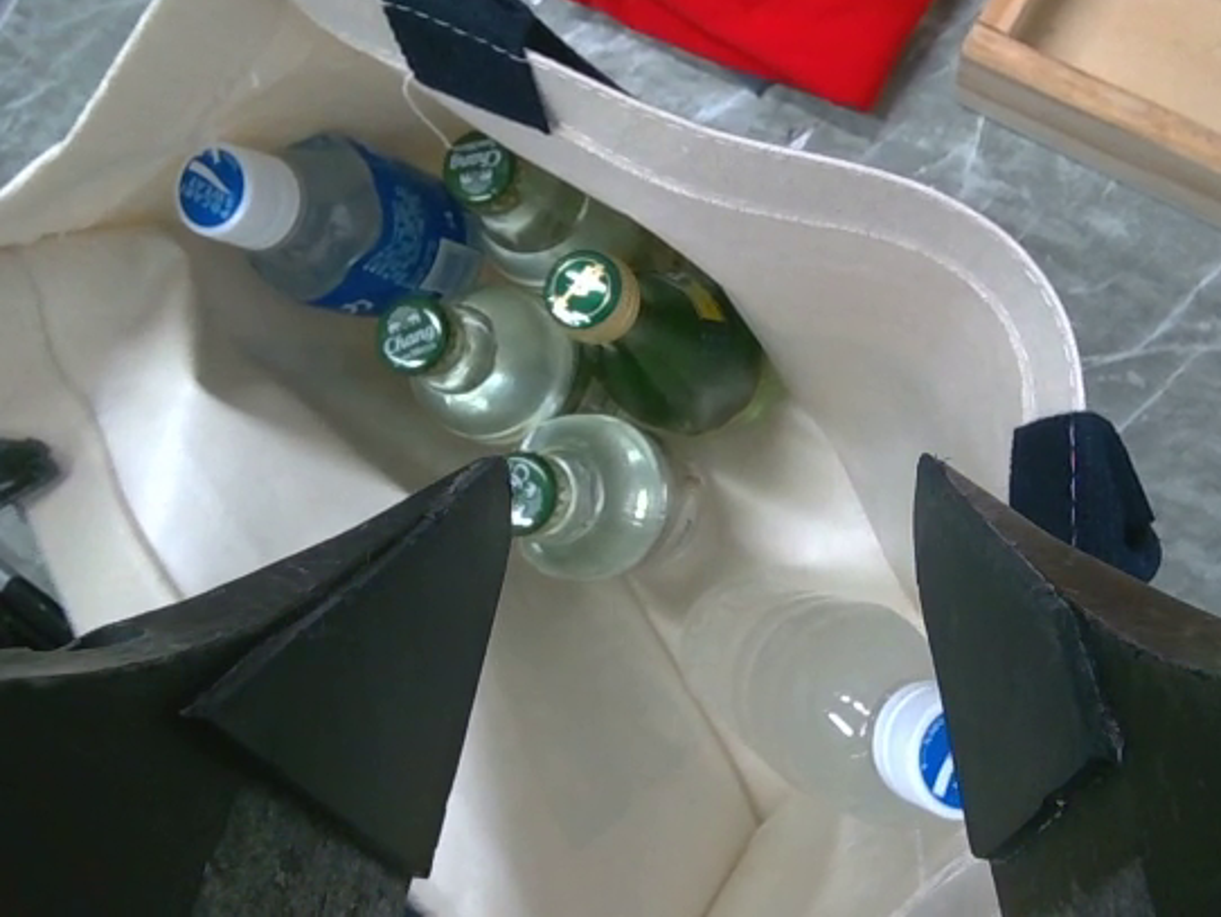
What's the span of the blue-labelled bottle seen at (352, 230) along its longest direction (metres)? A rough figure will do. roughly 0.11m
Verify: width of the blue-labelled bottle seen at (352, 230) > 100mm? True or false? false
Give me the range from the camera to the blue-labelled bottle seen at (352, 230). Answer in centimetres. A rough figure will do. roughly 30cm
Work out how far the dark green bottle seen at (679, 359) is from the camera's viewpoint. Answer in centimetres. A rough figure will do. roughly 33cm
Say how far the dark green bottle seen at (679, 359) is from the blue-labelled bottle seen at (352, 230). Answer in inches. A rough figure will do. roughly 5in
